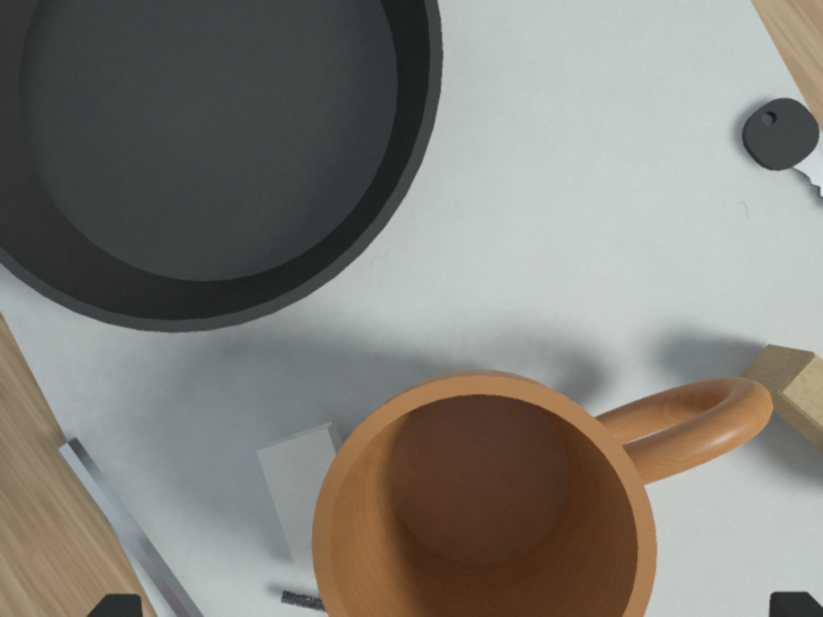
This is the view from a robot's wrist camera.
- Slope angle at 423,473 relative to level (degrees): 0
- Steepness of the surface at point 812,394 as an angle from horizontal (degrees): 0
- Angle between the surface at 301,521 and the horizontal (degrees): 0
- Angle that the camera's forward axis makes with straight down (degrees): 5
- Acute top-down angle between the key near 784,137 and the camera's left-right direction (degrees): 50
